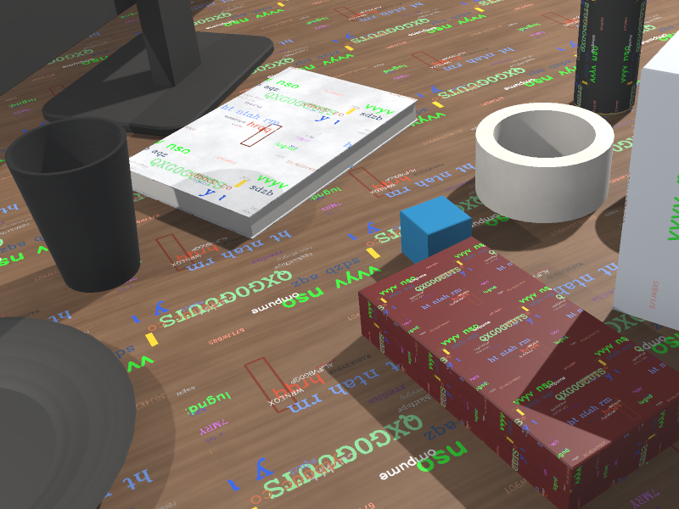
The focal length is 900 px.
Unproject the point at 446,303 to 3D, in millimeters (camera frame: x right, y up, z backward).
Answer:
(65, -30, -545)

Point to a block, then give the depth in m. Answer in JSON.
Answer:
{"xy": [432, 228], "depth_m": 0.613}

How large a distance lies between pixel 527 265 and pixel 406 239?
0.284ft

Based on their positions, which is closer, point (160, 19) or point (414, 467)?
point (414, 467)

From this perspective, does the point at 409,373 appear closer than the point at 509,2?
Yes

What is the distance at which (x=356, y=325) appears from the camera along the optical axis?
1.945 feet

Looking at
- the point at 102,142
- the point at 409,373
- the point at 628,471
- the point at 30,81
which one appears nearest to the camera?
the point at 628,471

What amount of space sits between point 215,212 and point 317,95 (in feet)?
0.623

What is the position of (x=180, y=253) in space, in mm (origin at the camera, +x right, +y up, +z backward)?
(-120, 1, -678)

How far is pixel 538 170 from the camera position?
25.41 inches

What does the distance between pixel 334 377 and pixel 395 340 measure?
0.045 meters

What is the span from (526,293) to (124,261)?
0.931 ft

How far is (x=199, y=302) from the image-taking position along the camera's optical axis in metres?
0.626

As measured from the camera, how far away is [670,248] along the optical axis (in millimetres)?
534

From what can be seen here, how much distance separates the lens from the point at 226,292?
2.078 ft

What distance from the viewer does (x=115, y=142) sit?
0.636m

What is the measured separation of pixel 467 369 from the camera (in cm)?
49.7

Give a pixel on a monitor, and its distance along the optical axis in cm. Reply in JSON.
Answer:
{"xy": [126, 71], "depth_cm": 94.0}

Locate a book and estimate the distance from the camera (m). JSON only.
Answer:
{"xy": [270, 148], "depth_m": 0.756}

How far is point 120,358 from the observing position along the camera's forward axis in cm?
58.5
